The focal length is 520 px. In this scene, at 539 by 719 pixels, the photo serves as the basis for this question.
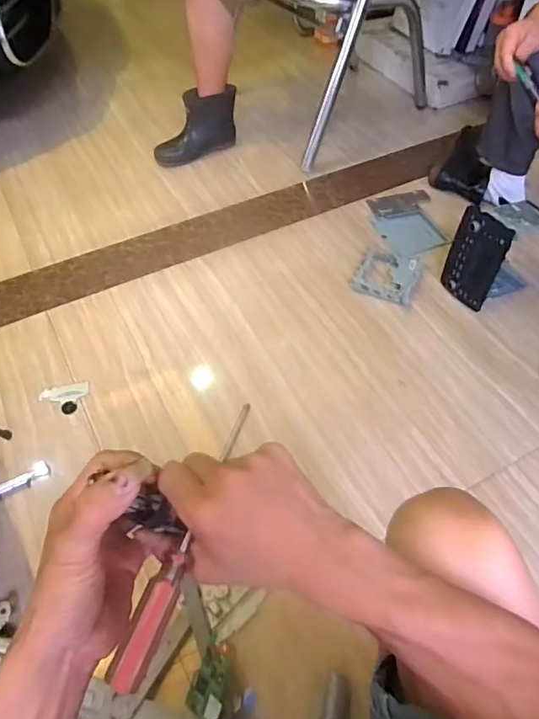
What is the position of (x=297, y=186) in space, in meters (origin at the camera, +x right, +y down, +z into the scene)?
(0.082, -0.504, 1.524)

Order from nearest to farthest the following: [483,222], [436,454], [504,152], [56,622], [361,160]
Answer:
[56,622] < [436,454] < [483,222] < [504,152] < [361,160]

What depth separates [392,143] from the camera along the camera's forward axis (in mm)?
1571

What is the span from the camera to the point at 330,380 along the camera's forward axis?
3.557ft

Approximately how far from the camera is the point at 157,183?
4.815ft

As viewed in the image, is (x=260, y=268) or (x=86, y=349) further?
(x=260, y=268)

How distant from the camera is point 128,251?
130.8 centimetres

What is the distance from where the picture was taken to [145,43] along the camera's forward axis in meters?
2.090

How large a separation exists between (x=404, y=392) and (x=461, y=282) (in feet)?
0.986

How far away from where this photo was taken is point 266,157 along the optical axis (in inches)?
62.20

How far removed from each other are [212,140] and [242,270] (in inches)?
20.73

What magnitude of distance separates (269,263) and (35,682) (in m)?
1.057

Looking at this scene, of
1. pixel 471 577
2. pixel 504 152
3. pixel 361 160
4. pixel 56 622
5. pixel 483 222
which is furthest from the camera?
pixel 361 160

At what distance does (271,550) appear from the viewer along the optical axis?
33.0cm

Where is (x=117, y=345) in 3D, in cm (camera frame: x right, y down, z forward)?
(-32.8, -3.0, 113.8)

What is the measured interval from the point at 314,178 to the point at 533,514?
1.088 m

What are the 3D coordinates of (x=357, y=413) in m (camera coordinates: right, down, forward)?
(0.174, 0.107, 1.034)

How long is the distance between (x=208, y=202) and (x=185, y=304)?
0.401m

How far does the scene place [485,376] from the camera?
1.069m

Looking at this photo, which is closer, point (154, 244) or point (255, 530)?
point (255, 530)

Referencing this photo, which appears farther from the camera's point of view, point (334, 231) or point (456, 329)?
point (334, 231)

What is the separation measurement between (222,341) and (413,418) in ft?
1.401

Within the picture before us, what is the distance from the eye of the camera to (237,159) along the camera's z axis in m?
1.559
